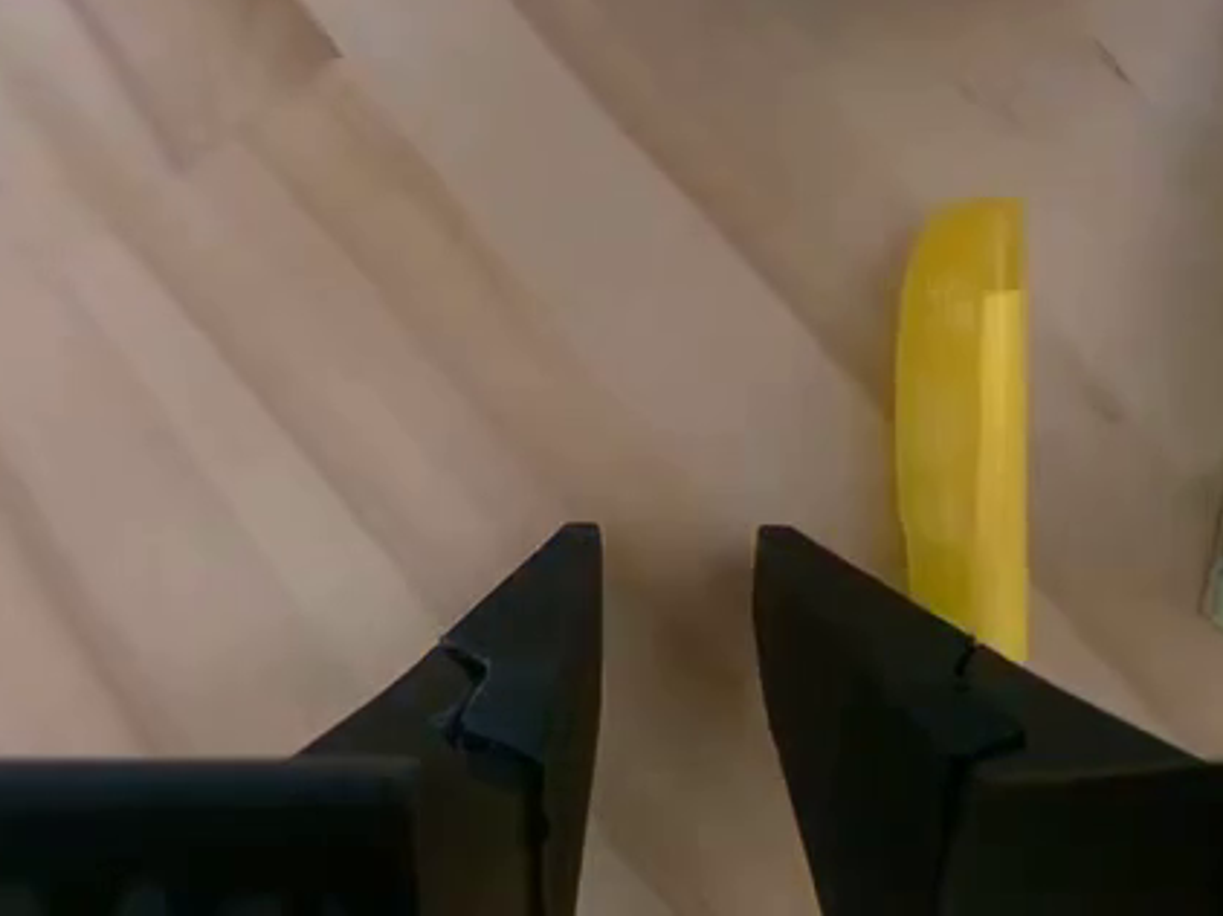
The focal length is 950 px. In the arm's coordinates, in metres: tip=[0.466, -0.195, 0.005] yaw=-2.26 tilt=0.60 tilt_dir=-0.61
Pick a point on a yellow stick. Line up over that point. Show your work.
Yellow stick: pixel (960, 424)
Where the gripper would land: (692, 562)
Offset right in the picture ≈ 0.030 m
Offset up in the picture ≈ 0.014 m
Picture right, in the arm's axes = (cos(yaw), sin(yaw)) = (cos(-2.26), sin(-2.26)) = (-0.636, -0.772)
Picture up, in the arm's axes = (-sin(yaw), cos(yaw)) = (0.772, -0.636)
Move = offset right × picture right + offset up × picture up = 0.030 × (-0.636, -0.772) + 0.014 × (0.772, -0.636) = (-0.008, -0.032) m
New position = tip + move = (0.466, -0.195) + (-0.008, -0.032) = (0.458, -0.227) m
Distance to move = √((-0.008)² + (-0.032)²) = 0.033 m
Lined up before moving (within 0.02 m)? 0.033 ≥ 0.02, so no
